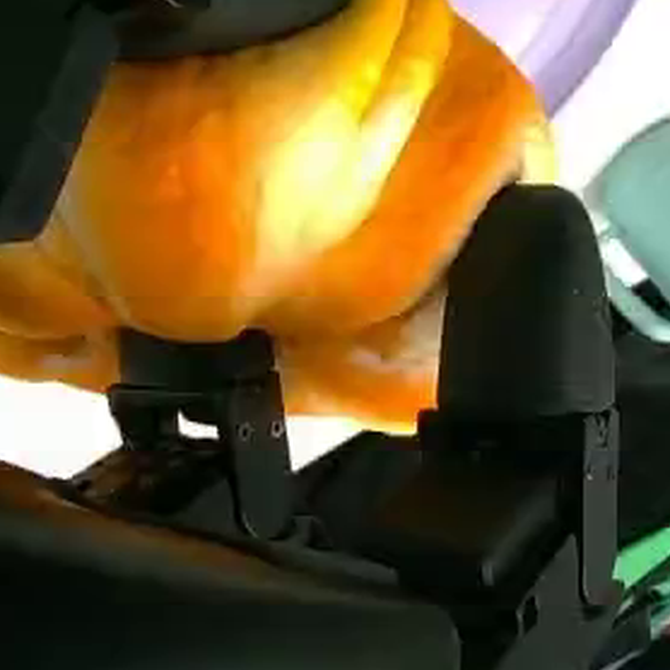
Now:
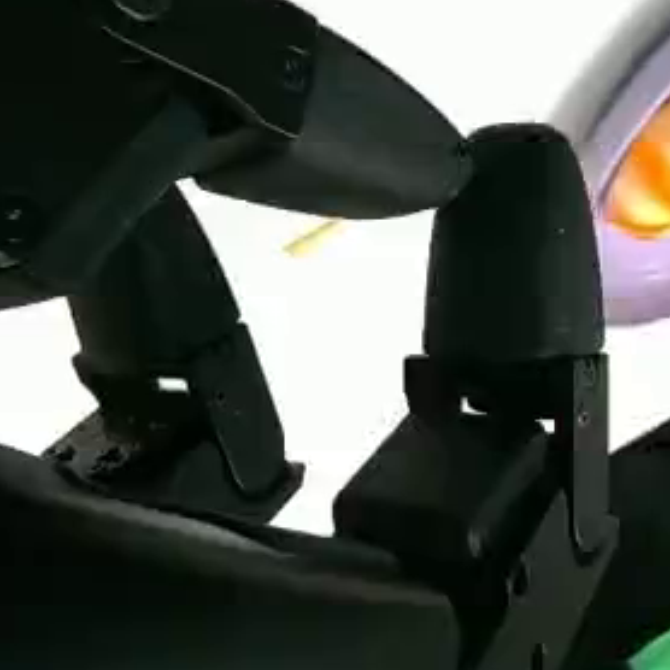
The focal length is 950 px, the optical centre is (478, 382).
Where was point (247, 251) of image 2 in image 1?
out of view
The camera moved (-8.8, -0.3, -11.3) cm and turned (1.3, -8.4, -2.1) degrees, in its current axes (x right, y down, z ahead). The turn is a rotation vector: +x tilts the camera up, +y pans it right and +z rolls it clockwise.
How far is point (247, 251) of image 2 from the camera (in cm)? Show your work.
Match in image 1: out of view, so can't triangulate
Estimated depth ≈ 28.8 cm
